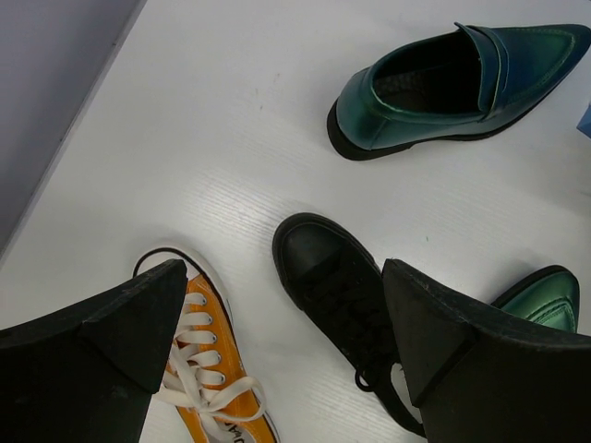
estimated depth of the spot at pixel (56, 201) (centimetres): 36
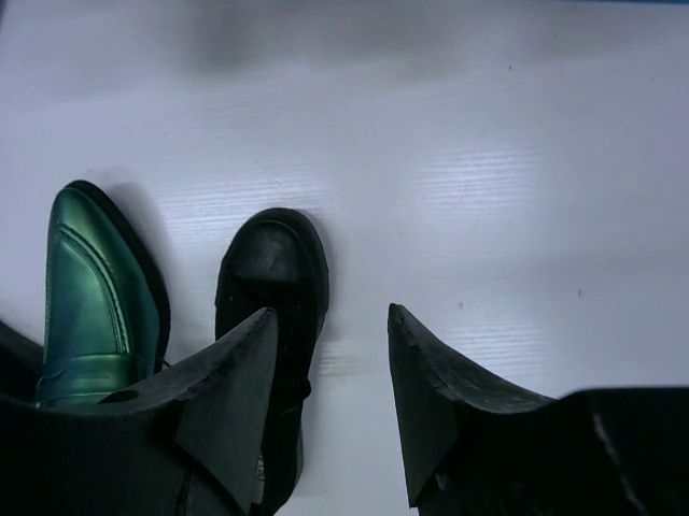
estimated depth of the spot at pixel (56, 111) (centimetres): 37
